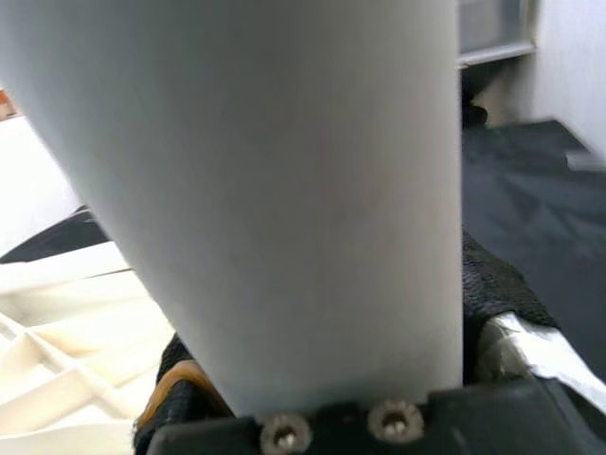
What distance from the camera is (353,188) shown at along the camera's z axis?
0.05m

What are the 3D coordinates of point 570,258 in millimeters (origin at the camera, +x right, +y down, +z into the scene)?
(244, 32, 347)

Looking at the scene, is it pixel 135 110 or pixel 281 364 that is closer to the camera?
pixel 135 110

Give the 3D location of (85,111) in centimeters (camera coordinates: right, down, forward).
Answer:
(-2.5, -1.3, 4.4)

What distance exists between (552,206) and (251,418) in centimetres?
45.6

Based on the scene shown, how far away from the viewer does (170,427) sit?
0.06 m

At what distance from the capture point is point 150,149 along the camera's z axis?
0.04 meters

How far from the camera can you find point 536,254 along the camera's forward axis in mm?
353

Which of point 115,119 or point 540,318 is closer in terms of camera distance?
point 115,119

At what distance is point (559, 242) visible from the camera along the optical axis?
36.9 cm

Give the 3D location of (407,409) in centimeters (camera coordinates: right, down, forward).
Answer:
(1.6, 2.9, 6.0)

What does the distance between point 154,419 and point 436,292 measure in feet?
0.18

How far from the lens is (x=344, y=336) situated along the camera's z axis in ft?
0.20

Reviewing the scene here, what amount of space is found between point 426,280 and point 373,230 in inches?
0.60

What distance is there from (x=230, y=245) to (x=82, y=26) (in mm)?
29

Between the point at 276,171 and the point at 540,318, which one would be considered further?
the point at 540,318

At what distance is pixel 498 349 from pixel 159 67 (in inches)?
2.77

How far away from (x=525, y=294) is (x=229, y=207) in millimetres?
54

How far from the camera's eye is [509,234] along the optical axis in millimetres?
386

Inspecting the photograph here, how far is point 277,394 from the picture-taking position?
0.221ft

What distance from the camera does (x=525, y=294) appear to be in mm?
67
